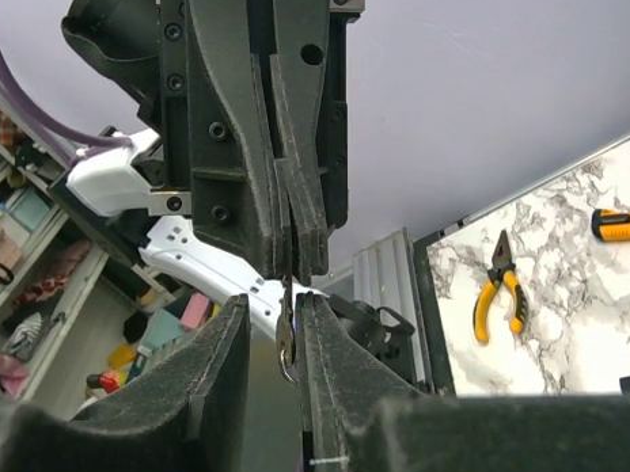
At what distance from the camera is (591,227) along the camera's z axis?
57.2 centimetres

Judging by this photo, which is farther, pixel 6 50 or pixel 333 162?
pixel 6 50

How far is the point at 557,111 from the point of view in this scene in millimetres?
689

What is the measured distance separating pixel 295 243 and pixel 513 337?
1.582ft

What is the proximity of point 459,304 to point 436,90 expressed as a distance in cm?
27.1

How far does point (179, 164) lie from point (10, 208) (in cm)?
252.1

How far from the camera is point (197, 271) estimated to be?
536mm

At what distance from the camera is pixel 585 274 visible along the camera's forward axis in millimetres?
551

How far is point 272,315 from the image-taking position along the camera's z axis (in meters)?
0.518

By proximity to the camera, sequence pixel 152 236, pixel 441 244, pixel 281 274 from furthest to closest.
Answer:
pixel 441 244 → pixel 152 236 → pixel 281 274

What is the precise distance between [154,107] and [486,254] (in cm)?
49.5

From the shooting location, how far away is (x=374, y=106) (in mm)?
702

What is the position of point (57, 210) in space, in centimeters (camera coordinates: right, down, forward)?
(-127.8, -12.6, 259.0)

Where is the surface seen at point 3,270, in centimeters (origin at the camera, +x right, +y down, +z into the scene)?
(-129.0, 14.3, 214.5)

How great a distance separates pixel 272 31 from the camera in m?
0.179

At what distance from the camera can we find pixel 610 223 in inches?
21.83

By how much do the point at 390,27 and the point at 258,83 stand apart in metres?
0.526

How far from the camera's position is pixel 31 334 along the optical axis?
2.204 meters

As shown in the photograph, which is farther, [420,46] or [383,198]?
[383,198]

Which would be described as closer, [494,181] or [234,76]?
[234,76]

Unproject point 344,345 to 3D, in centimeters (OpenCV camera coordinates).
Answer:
(0.5, 2.1, 10.1)

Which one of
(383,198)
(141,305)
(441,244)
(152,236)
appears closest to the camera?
(152,236)

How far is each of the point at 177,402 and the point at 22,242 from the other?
2609mm
